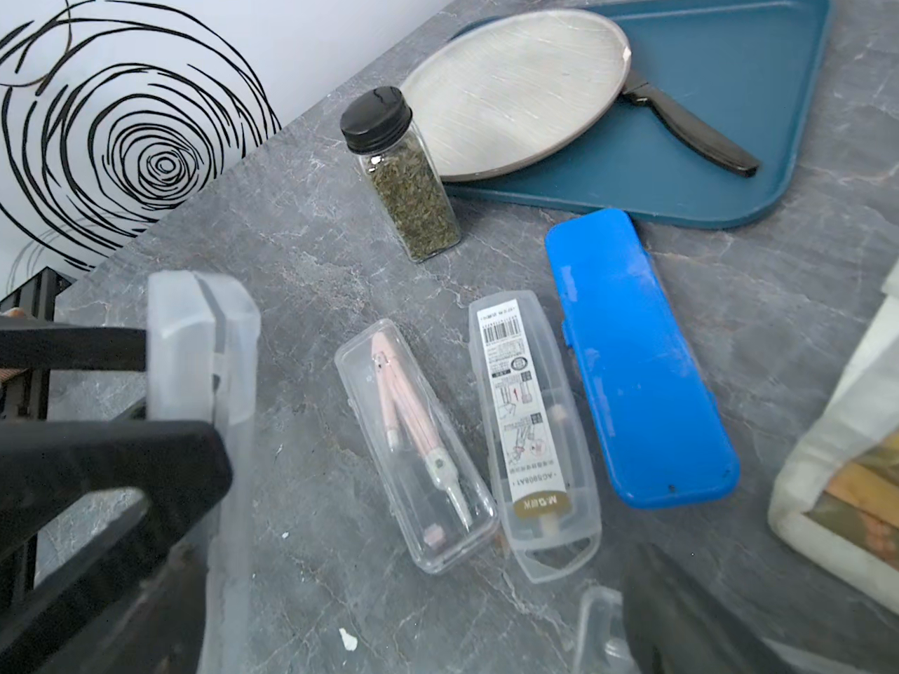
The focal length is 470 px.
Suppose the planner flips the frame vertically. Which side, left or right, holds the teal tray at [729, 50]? Right
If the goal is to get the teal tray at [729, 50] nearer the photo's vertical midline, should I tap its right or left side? Right
